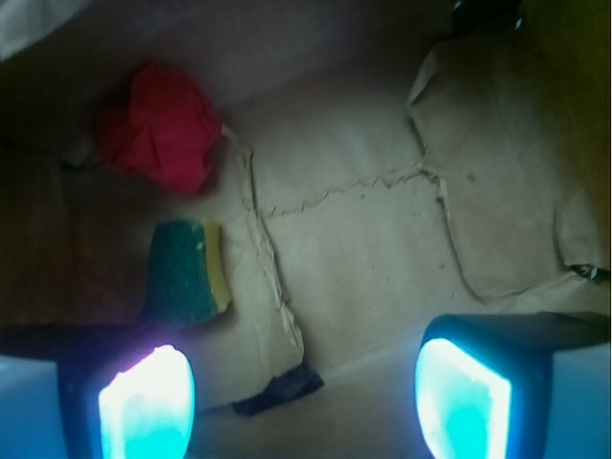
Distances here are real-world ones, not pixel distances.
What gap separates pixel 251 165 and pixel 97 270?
106mm

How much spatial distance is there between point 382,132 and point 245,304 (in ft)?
0.413

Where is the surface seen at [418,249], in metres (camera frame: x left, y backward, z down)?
(-0.071, -0.174, 0.009)

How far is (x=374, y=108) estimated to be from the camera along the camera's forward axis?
7.27 inches

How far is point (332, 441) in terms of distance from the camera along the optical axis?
16.1cm

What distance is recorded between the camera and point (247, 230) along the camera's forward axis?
0.593ft

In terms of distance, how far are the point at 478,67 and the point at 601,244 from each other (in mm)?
117

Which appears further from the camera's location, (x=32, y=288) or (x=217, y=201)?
(x=217, y=201)

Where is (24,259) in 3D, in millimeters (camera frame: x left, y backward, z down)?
(117, -130, 12)

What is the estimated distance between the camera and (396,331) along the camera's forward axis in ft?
0.553

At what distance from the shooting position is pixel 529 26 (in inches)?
5.93

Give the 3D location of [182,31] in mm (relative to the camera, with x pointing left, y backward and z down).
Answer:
(49, -138, -92)

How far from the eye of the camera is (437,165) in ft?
0.579

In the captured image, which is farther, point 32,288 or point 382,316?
point 382,316

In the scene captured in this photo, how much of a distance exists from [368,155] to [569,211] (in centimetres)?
11.4

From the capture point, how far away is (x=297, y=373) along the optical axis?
0.165 m

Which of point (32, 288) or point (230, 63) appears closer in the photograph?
point (32, 288)

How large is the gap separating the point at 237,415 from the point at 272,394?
0.025 metres

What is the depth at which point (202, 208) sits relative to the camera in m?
0.183

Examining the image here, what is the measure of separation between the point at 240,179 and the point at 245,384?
0.375ft

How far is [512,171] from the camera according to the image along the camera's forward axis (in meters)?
0.171
